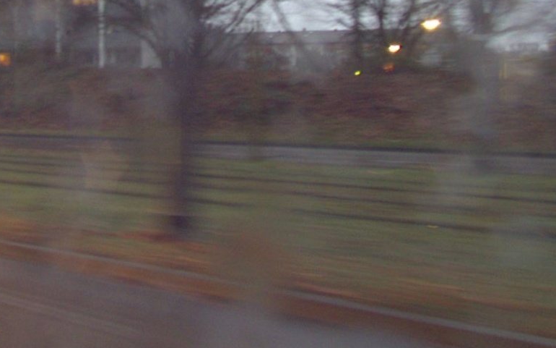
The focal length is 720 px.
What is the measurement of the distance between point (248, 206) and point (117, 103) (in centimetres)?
2593

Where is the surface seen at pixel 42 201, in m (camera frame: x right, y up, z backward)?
(-3.15, -0.39, -9.37)

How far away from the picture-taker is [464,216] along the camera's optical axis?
8751mm

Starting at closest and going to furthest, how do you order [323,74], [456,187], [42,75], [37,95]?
[456,187], [323,74], [37,95], [42,75]

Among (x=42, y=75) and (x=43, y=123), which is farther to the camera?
(x=42, y=75)

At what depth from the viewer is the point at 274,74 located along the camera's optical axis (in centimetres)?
3274

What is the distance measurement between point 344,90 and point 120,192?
20168mm

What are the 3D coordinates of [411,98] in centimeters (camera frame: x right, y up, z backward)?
(477, 273, -2787)

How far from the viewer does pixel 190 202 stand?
9.60 meters

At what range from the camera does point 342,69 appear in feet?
104

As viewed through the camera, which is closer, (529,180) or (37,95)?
(529,180)

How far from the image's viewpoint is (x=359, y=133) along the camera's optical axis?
2650cm

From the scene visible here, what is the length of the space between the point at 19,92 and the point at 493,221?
109 feet

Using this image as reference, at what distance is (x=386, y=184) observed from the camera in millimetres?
12046

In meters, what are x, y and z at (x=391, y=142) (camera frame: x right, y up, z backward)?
(3.52, 1.03, -24.59)

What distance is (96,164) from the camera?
15849 millimetres

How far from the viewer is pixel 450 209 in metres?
9.28

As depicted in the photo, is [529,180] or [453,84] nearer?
[529,180]

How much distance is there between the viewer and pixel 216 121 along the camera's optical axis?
29.9 meters

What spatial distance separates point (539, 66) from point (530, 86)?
1.77 m

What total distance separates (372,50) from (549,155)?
12026mm

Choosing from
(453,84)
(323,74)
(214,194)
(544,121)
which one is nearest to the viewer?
(214,194)

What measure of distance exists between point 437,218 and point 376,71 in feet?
77.9
